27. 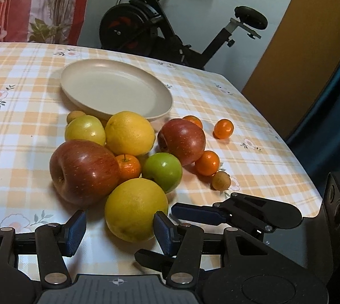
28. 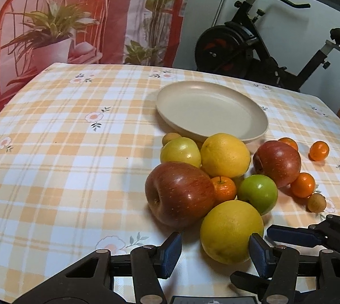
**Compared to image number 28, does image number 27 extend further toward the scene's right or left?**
Right.

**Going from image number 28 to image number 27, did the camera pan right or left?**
Right.

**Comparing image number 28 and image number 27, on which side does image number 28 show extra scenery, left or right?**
Left.

